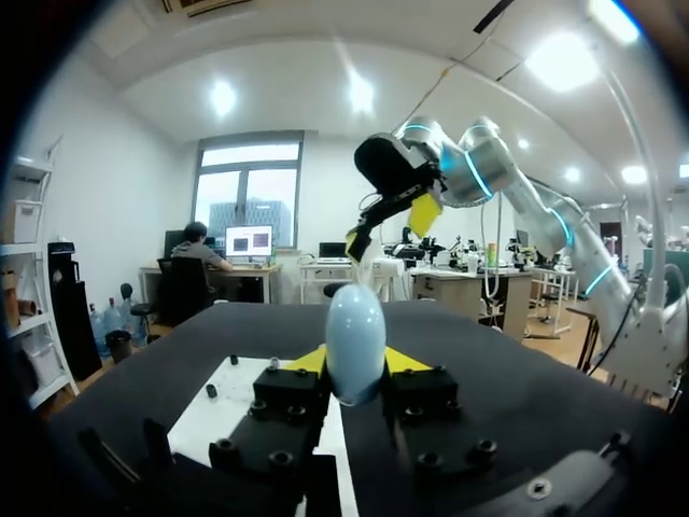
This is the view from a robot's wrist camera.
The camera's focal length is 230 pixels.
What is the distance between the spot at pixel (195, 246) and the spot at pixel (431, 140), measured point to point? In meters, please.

1.998 meters.

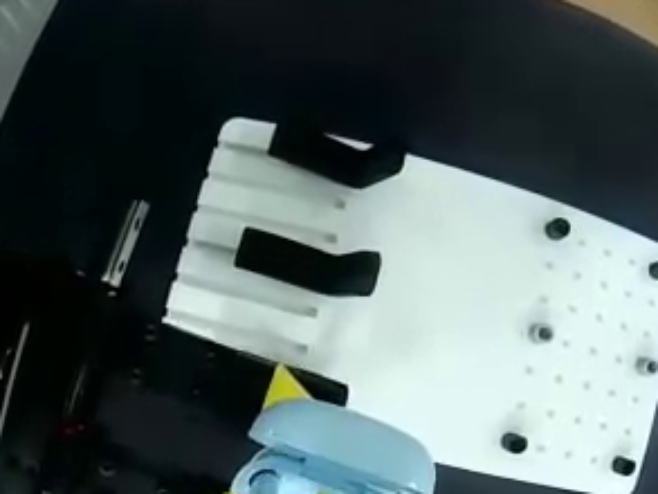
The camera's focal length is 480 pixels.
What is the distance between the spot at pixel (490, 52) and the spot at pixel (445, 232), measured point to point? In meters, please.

0.137 meters.

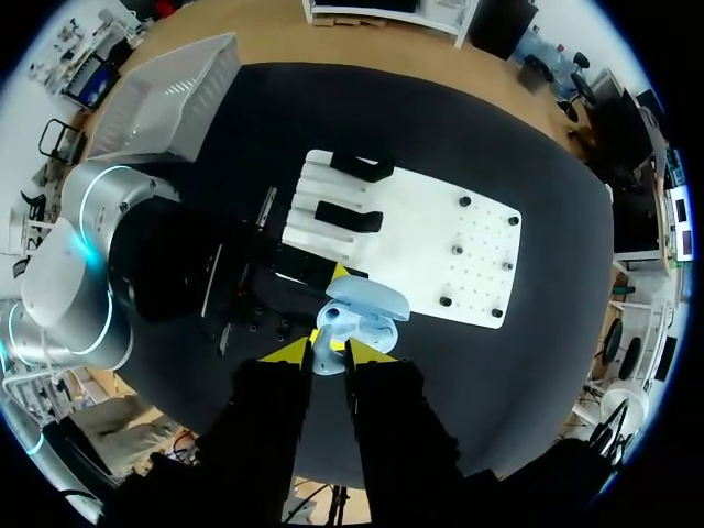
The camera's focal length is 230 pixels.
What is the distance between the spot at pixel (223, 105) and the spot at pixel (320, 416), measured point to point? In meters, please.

0.489 meters.

